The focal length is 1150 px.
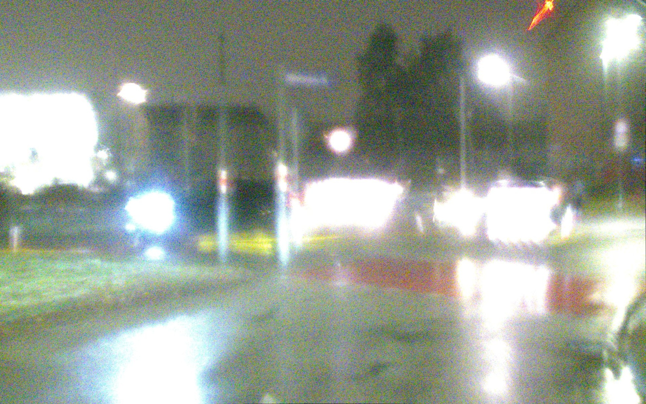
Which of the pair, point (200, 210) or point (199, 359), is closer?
point (199, 359)

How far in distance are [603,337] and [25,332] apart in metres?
5.66

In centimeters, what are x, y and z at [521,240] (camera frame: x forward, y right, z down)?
(2964, 516, 108)

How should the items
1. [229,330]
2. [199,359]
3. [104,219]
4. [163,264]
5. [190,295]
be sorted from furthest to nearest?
[104,219], [163,264], [190,295], [229,330], [199,359]

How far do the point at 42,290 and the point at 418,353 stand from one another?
561cm

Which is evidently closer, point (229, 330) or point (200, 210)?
point (229, 330)

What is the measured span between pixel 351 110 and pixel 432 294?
22.7 meters

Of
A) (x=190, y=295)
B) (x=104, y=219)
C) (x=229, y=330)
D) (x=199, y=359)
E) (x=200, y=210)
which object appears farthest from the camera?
(x=104, y=219)

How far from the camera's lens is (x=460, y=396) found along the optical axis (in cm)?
822

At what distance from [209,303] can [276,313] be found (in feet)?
4.33

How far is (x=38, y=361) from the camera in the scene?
9711 mm

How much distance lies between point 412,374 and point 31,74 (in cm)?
622

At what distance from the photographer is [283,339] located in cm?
1095

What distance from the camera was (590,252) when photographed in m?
28.9

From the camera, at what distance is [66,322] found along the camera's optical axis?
40.2ft

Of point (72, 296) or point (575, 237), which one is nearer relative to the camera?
point (72, 296)

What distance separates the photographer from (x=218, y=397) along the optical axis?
8.15 metres

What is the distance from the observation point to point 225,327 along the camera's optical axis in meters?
12.0

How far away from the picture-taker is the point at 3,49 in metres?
12.7

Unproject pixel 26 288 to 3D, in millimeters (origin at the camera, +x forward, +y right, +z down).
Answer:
(14092, -3604, 1099)

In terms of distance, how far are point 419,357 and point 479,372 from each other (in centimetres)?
79

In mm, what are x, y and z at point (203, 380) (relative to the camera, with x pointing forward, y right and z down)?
(8929, -908, 1407)

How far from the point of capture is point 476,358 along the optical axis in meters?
9.87
